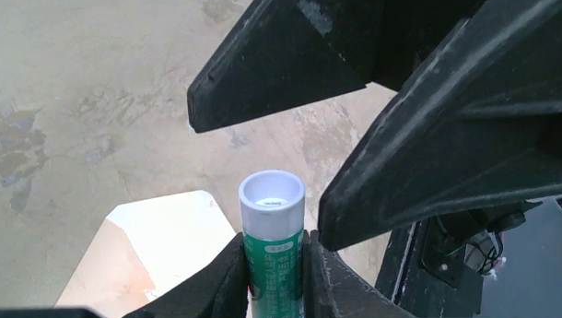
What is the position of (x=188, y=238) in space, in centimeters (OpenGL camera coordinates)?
(-9.8, -8.4, -42.4)

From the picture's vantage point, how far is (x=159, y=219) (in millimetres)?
424

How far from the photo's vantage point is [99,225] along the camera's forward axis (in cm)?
39.9

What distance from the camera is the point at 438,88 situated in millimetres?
71

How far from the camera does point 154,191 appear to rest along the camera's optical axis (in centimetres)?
44.1

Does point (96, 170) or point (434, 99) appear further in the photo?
point (96, 170)

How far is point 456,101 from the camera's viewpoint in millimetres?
74

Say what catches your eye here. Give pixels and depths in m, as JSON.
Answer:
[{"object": "glue stick", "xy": [274, 270], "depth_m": 0.122}]

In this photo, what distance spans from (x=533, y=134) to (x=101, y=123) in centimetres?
44.8

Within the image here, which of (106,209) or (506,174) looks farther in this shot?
(106,209)

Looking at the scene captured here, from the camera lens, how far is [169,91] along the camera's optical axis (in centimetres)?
52.2

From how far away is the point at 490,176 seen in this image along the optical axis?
96 mm

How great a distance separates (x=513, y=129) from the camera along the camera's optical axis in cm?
9.5

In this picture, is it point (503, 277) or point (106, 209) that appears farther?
point (503, 277)

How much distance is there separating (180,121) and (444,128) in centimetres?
45.7

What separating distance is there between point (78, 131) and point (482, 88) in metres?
0.45

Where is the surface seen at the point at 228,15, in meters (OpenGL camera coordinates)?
(-0.084, 0.233, -0.655)

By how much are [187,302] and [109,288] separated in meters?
0.33
